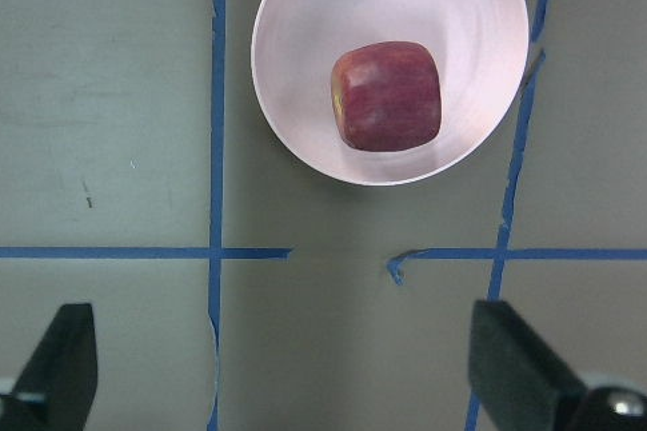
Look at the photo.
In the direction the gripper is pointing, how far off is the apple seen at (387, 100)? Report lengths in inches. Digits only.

9.9

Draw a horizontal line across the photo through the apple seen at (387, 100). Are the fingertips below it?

yes

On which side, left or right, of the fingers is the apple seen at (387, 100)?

right

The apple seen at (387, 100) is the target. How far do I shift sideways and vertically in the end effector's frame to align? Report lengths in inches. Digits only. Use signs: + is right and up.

[3.1, 1.2]

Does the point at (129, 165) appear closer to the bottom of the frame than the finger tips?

no

